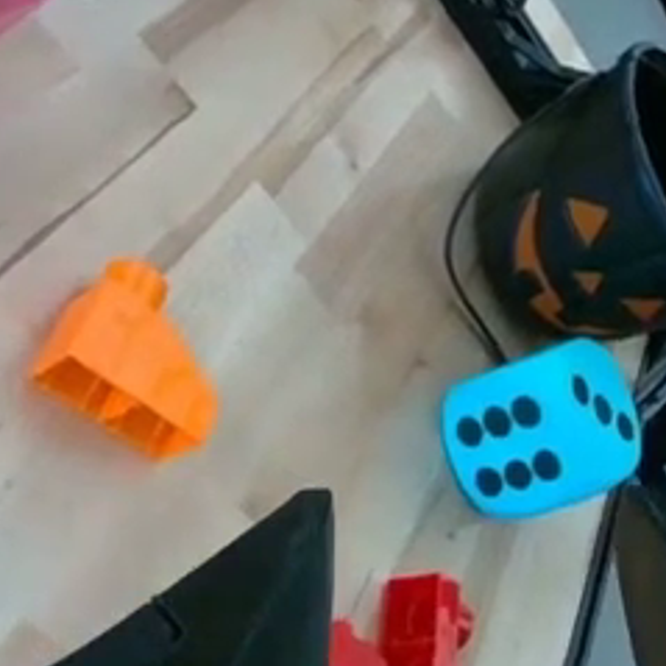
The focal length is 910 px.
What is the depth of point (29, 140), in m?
0.361
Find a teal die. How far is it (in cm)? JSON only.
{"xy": [541, 424], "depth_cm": 46.2}
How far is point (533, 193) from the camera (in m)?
0.534
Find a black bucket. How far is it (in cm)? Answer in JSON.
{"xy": [578, 246], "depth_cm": 52.3}
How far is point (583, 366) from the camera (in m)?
0.481
